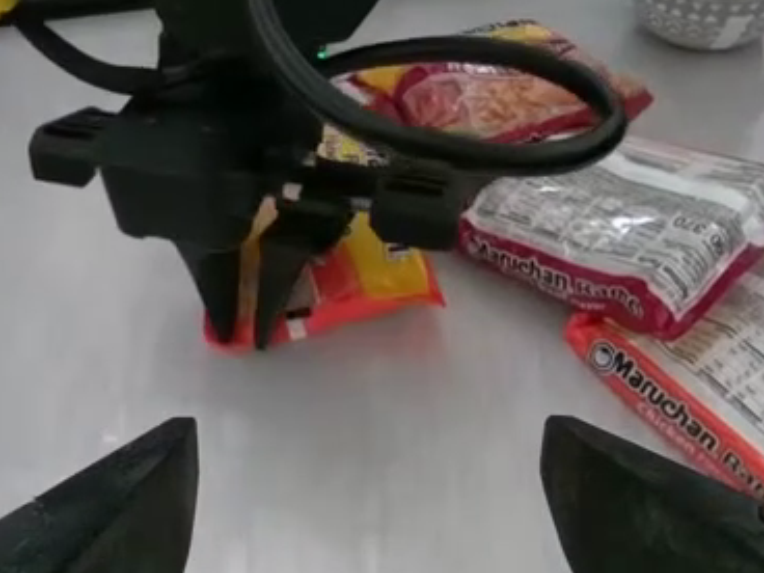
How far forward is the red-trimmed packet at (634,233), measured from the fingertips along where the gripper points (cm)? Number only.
18.3

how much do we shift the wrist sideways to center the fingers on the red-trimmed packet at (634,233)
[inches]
right 4.8

